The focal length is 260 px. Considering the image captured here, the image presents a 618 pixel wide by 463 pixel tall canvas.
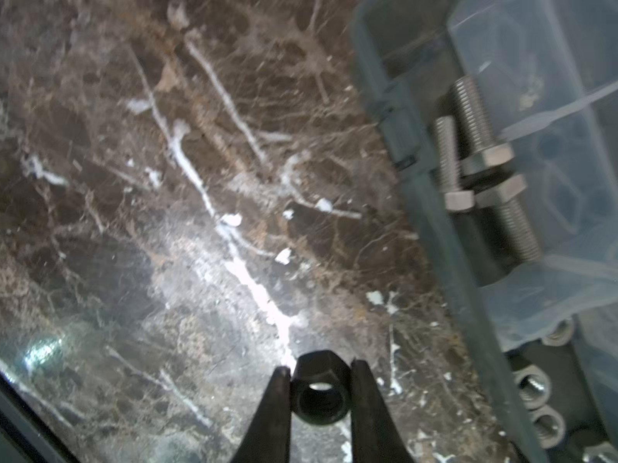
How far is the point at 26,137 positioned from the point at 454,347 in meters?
0.297

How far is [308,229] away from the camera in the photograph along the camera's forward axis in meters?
0.164

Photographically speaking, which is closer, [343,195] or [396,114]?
[396,114]

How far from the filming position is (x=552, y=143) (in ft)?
0.371

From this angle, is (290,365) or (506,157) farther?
(290,365)

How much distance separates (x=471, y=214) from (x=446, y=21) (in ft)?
0.349

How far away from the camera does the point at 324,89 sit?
0.158m

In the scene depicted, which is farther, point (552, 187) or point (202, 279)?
point (202, 279)

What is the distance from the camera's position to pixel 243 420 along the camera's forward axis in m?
0.175

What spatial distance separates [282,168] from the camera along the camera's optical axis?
163 mm

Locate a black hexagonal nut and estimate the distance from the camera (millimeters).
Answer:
(318, 396), 92 millimeters

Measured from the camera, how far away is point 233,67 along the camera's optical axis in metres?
0.160

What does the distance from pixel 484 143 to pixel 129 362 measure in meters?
0.249

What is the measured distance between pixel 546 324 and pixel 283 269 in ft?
0.432

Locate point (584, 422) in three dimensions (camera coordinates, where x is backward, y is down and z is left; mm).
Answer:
(-160, 116, -179)

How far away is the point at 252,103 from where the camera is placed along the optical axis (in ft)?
0.529

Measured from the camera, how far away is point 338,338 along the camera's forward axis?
0.168 meters

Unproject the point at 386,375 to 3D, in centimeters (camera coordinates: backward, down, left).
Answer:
(-16.7, 8.8, -5.0)
